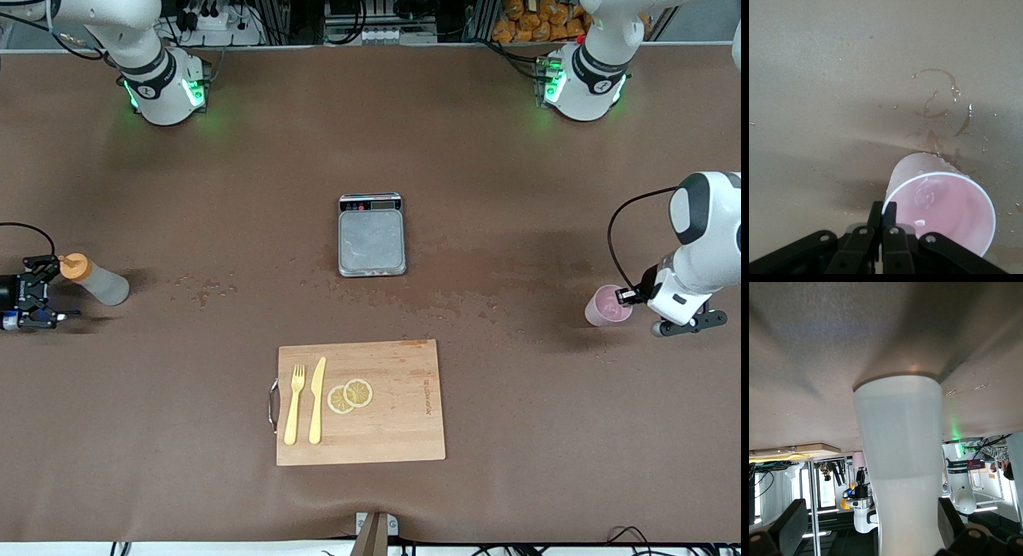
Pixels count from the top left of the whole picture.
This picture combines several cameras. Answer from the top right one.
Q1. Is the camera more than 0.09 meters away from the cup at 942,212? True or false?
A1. true

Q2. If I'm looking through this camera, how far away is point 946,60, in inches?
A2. 7.8 inches

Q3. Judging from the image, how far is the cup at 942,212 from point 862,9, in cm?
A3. 19.6 centimeters

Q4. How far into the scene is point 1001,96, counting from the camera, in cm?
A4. 20.2 centimeters

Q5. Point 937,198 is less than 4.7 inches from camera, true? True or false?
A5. false

